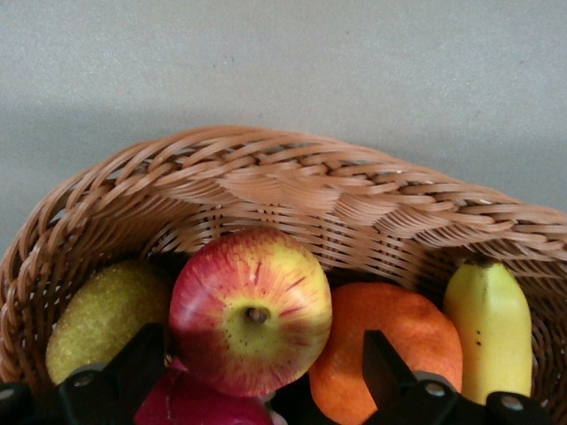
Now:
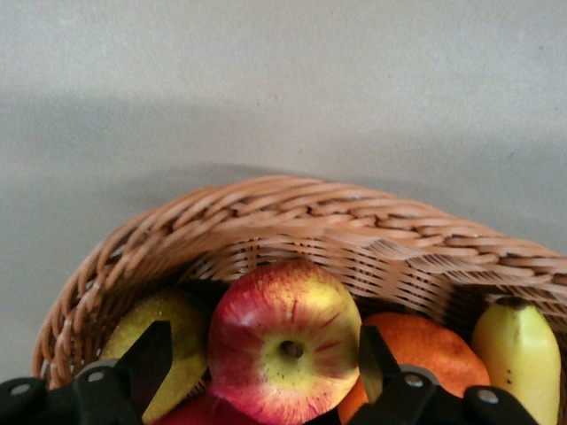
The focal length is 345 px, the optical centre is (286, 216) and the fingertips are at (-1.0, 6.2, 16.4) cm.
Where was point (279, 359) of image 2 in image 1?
[242, 325]
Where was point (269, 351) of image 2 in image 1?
[232, 316]
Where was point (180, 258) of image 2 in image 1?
[135, 226]
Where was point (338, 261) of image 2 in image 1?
[305, 229]
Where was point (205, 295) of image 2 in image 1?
[169, 266]
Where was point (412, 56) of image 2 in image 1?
[370, 10]
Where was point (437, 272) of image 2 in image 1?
[406, 236]
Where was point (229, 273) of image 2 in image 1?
[194, 244]
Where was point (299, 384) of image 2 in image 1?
[262, 351]
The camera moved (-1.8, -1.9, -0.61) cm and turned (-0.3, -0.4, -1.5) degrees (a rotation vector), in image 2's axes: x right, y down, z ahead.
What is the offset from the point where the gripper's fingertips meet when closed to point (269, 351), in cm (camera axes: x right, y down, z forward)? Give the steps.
Match in image 1: (232, 316)
Lens distortion: small
Corrected for the turn = (232, 316) rotated by (0.3, 0.4, 1.5) degrees = (232, 313)
Disparity in y = 313 - 351 = -38 px
Pixels from centre = 313 - 216 = 97 px
Depth = (focal length * move down - pixels from centre * move ahead) / disparity = (345 * (-1.9) - 97 * (-0.61)) / (-38) = (-655.5 - (-59.17)) / (-38) = -596.33 / (-38) = 15.7 cm
Right of the camera = (x - centre x) * depth / focal length = (269 - 286) * 15.7 / 345 = -0.8 cm
Down from the camera = (y - centre y) * depth / focal length = (351 - 216) * 15.7 / 345 = 6.1 cm
From the fingertips = (right, down, depth) - fingertips = (-0.8, 6.1, 15.7) - (-1.0, 6.2, 16.4) = (0.2, -0.1, -0.7) cm
If I closed now, would that point be between the fingertips? yes
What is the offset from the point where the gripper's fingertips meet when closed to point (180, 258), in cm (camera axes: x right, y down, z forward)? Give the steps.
Match in image 1: (135, 226)
Lens distortion: small
Corrected for the turn = (135, 226) rotated by (0.3, 0.4, 1.5) degrees = (138, 220)
Disparity in x = 138 - 180 = -42 px
Pixels from centre = 138 - 286 = -148 px
Depth = (focal length * move right - pixels from centre * move ahead) / disparity = (345 * (-1.8) - (-148) * (-0.61)) / (-42) = (-621 - 90.28) / (-42) = -711.28 / (-42) = 16.9 cm
Right of the camera = (x - centre x) * depth / focal length = (180 - 286) * 16.9 / 345 = -5.2 cm
Down from the camera = (y - centre y) * depth / focal length = (258 - 216) * 16.9 / 345 = 2.1 cm
From the fingertips = (right, down, depth) - fingertips = (-5.2, 2.1, 16.9) - (-1.0, 6.2, 16.4) = (-4.2, -4.1, 0.5) cm
If I closed now, would that point be between the fingertips? no
